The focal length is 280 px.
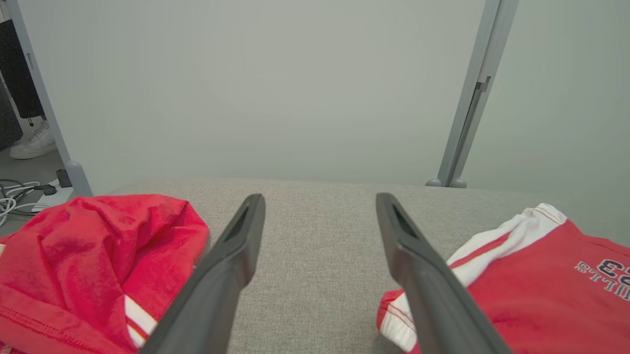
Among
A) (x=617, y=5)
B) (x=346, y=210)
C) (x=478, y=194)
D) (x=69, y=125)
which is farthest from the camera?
(x=69, y=125)

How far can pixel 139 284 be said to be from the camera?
203 mm

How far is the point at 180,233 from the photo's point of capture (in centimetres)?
25.7

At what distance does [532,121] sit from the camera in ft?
2.143

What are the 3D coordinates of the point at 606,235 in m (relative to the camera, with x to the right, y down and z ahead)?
(0.380, 0.076, 0.330)

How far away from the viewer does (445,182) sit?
2.400 feet

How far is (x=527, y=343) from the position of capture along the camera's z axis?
0.153 metres

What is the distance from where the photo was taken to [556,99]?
62.5cm

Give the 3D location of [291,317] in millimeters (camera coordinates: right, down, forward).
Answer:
(-18, 109, 213)

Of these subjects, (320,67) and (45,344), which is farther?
(320,67)

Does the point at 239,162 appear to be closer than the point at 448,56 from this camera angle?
No

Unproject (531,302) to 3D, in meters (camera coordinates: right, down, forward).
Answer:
(0.153, 0.089, 0.185)

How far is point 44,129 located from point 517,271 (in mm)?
1923

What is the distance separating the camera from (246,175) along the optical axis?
735 mm

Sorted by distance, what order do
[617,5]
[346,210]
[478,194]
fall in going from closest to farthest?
[346,210] → [478,194] → [617,5]

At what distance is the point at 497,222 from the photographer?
341 millimetres

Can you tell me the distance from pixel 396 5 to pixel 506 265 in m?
0.531

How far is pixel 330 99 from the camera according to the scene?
642 millimetres

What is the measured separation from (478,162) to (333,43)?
477mm

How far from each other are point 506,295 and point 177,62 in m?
0.696

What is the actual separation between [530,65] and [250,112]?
2.125ft

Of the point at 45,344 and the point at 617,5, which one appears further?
the point at 617,5

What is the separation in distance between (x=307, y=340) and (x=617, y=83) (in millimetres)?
889
